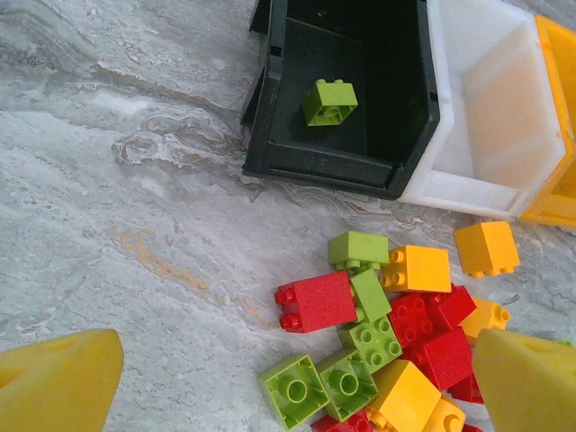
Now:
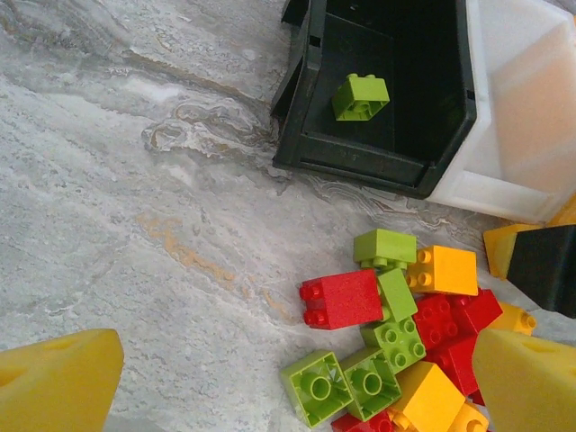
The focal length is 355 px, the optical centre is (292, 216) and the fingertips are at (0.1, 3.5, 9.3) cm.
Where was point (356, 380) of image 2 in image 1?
[333, 381]
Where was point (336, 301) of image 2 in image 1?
[310, 305]
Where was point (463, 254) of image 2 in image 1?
[435, 252]
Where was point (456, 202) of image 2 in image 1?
[428, 202]
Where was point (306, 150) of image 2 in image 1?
[274, 157]
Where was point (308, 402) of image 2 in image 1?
[286, 406]
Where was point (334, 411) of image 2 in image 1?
[311, 413]
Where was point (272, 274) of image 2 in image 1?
[247, 280]
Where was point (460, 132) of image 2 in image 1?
[425, 134]
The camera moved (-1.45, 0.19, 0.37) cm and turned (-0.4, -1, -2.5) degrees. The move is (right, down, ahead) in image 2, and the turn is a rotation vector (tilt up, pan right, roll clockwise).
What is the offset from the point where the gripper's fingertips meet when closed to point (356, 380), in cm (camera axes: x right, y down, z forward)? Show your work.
In image 1: (333, 381)
Lens distortion: small
Without the rotation = (333, 381) rotated by (0.4, 1, 2.5) degrees = (332, 380)
Parallax in x = 332 - 356 = -24 px
Pixels from centre = 332 - 292 = 40 px
Depth = (focal length * move right - pixels from centre * move ahead) / parallax = (355 * (-1.45) - 40 * 0.37) / (-24) = (-514.75 - 14.8) / (-24) = -529.55 / (-24) = 22.1 cm
Right of the camera = (x - centre x) * depth / focal length = (356 - 292) * 22.1 / 355 = 4.0 cm
Down from the camera = (y - centre y) * depth / focal length = (380 - 216) * 22.1 / 355 = 10.2 cm
Offset = (right, down, depth) - fingertips = (4.0, 10.2, 22.1) - (0.1, 3.5, 9.3) = (3.9, 6.7, 12.8) cm
Would closing now pinch that exact spot? no
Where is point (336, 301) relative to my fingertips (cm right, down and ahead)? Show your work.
In image 1: (310, 305)
Lens distortion: small
Without the rotation = (310, 305) rotated by (0.4, 1, 2.5) degrees = (312, 303)
Parallax in x = 312 - 336 = -24 px
Pixels from centre = 312 - 292 = 20 px
Depth = (focal length * move right - pixels from centre * move ahead) / parallax = (355 * (-1.45) - 20 * 0.37) / (-24) = (-514.75 - 7.4) / (-24) = -522.15 / (-24) = 21.8 cm
Right of the camera = (x - centre x) * depth / focal length = (336 - 292) * 21.8 / 355 = 2.7 cm
Down from the camera = (y - centre y) * depth / focal length = (301 - 216) * 21.8 / 355 = 5.2 cm
Offset = (right, down, depth) - fingertips = (2.7, 5.2, 21.8) - (0.1, 3.5, 9.3) = (2.6, 1.7, 12.5) cm
Would closing now pinch that exact spot? no
